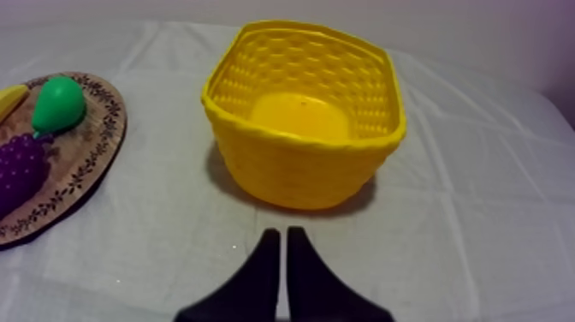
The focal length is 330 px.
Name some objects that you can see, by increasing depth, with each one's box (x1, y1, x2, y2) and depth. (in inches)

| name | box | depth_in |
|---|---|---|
| purple toy grapes | [0, 134, 51, 219] | 10.1 |
| brown decorated plate | [0, 72, 127, 248] | 12.6 |
| green toy pear | [32, 76, 86, 137] | 12.7 |
| yellow plastic basket | [202, 21, 406, 209] | 17.0 |

